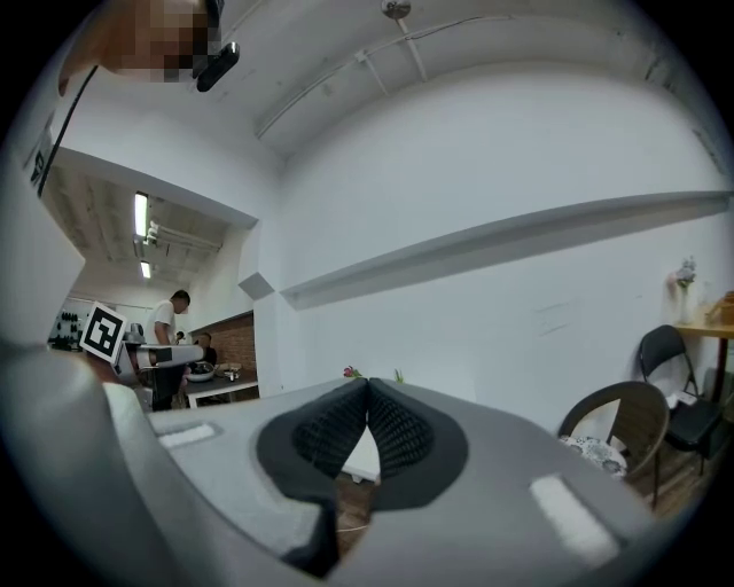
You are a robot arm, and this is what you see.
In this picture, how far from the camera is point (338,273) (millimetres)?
approximately 1113 millimetres
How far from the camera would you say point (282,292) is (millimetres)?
approximately 1342 millimetres
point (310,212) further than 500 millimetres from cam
yes
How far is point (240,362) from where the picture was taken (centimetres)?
approximately 199.3 centimetres
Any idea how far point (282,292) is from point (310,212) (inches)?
approximately 27.3 inches
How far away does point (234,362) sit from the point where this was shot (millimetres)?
approximately 2086 millimetres
